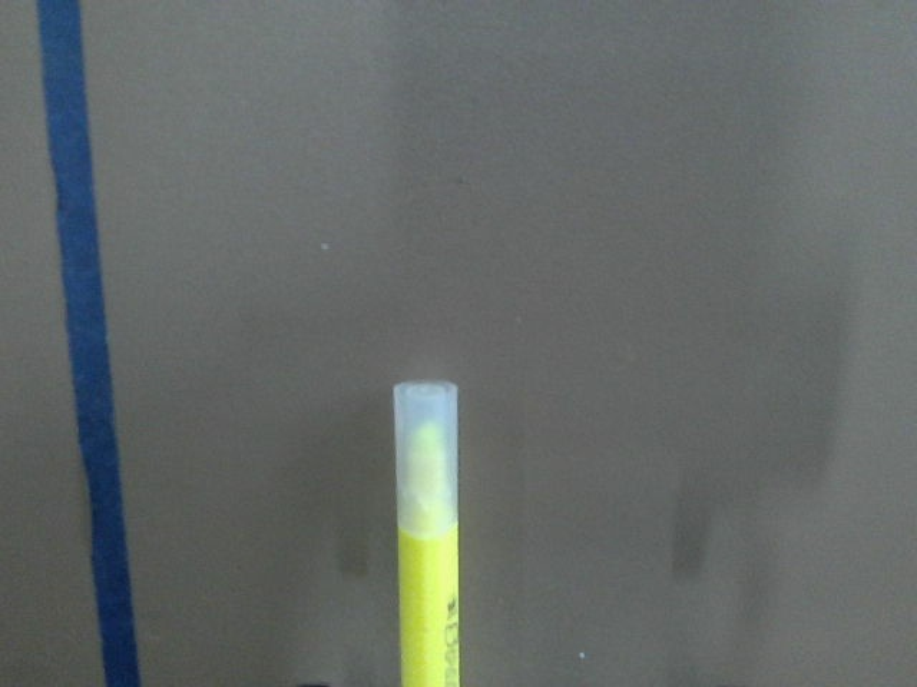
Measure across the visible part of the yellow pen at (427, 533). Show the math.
True size ≈ 1.5 cm
Edge pixels: (399, 534), (457, 533)
Apparent size = √((457 - 399)² + (534 - 533)²) = 58 px
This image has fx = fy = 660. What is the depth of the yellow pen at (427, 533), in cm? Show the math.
Distance from the camera = focal length × true size / apparent size = 660 × 1.5 / 58 = 17.1 cm
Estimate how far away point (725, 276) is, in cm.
16.4
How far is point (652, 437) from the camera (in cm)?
17.2
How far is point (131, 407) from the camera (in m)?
0.170
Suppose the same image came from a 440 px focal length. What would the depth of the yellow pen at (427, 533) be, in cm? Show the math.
Distance from the camera = focal length × true size / apparent size = 440 × 1.5 / 58 = 11.4 cm
